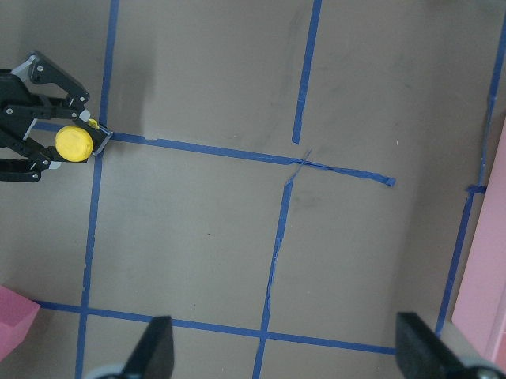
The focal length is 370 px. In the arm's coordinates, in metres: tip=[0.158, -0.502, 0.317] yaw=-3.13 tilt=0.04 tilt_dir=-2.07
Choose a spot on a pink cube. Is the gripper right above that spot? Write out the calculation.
Pink cube: at (18, 311)
Going straight down, the gripper lands at: (261, 218)
Offset right in the picture ≈ -0.308 m
Offset up in the picture ≈ -0.107 m
Picture right, in the arm's axes = (cos(yaw), sin(yaw)) = (cos(-3.13), sin(-3.13)) = (-1.000, -0.012)
Picture up, in the arm's axes = (-sin(yaw), cos(yaw)) = (0.012, -1.000)
Move = offset right · picture right + offset up · picture up = -0.308 · (-1.000, -0.012) + (-0.107) · (0.012, -1.000) = (0.307, 0.111) m
Target = tip + move = (0.158, -0.502) + (0.307, 0.111) = (0.465, -0.391) m
Length of the move = √(0.307² + 0.111²) = 0.326 m
Lined up (within 0.02 m)? 0.326 ≥ 0.02, so no
